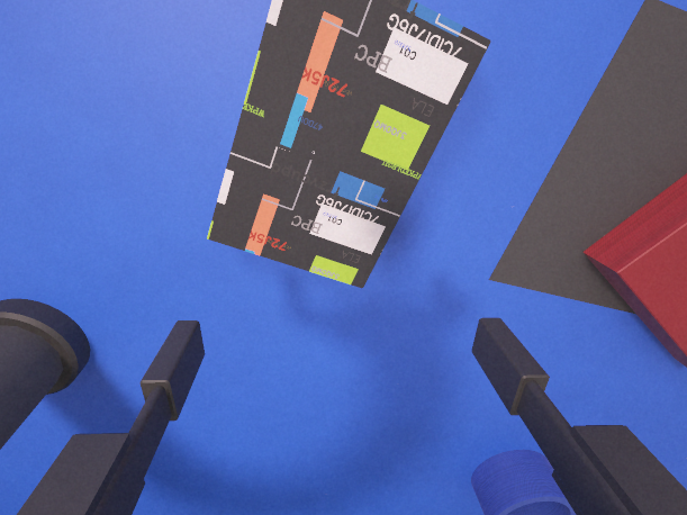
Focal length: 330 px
Okay, pixel (372, 100) versus pixel (631, 323): which one's closer to the camera?
Answer: Pixel (372, 100)
Okay, the book at (339, 118) versus pixel (678, 133): which one's closer to the camera?
Answer: The book at (339, 118)
Okay, pixel (184, 23) versus pixel (364, 409): which one's closer to the camera?
Answer: Pixel (184, 23)
Report the depth value at pixel (341, 424). Give it in centimetres.
Answer: 36.0 centimetres
From the camera, how far is pixel (684, 337), in centimetres?
Answer: 29.4 centimetres
